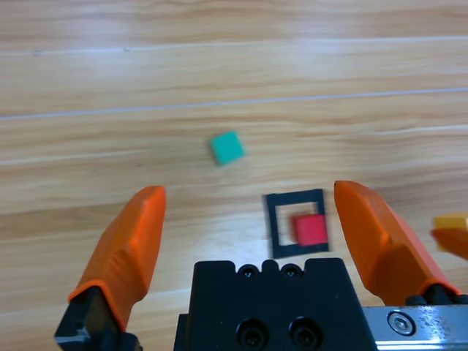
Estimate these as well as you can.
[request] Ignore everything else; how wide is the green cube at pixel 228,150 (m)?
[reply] 0.041
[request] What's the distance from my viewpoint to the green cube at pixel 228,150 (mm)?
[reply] 419
